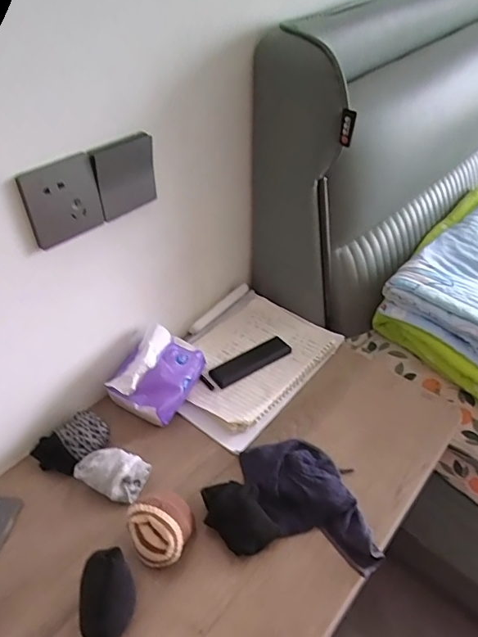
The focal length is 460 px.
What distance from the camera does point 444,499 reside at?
0.832 m

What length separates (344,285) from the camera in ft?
2.612

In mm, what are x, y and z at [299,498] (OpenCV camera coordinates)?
(74, 219, 556)

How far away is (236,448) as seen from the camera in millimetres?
632

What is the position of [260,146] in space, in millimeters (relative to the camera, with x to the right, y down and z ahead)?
(36, -287, 768)

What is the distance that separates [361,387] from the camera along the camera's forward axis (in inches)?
27.98

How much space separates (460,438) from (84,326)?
2.008ft

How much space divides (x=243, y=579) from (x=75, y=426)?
28.1cm

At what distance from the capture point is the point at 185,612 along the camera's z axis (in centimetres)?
48.4

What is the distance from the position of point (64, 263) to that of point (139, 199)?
0.520ft

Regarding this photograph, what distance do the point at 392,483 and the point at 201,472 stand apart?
248 millimetres

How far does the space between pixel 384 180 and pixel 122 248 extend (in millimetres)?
948

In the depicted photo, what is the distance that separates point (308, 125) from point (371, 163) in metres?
0.694

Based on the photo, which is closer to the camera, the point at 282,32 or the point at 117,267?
the point at 282,32

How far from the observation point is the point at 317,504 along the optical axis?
0.550m

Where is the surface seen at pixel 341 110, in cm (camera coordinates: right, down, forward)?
(12.9, -26.1, 58.0)

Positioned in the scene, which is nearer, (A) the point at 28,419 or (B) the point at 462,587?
(A) the point at 28,419

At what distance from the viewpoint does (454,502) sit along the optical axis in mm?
820

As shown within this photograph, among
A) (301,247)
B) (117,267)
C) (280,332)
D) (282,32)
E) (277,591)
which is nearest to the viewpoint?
(277,591)

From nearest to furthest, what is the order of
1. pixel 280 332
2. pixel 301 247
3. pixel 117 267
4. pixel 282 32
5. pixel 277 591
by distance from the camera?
1. pixel 277 591
2. pixel 282 32
3. pixel 117 267
4. pixel 280 332
5. pixel 301 247

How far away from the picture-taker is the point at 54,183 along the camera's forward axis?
47.5 cm

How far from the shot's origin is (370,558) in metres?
0.518

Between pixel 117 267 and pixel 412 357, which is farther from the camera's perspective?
pixel 412 357
